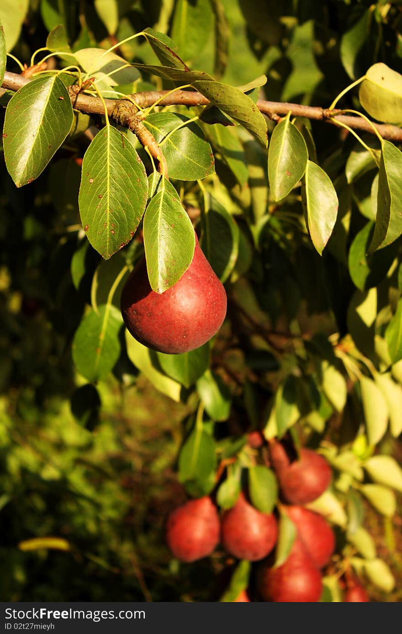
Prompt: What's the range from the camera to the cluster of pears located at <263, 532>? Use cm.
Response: 90.7 centimetres

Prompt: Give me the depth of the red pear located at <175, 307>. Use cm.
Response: 54.2 centimetres

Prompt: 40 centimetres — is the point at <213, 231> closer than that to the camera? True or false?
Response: False

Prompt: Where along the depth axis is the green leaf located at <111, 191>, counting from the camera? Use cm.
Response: 53.0 centimetres

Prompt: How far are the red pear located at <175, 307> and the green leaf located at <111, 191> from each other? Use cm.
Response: 8.1 centimetres

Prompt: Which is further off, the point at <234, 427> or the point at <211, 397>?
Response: The point at <234, 427>

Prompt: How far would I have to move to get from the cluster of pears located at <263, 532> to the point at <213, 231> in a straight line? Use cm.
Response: 36.5 centimetres

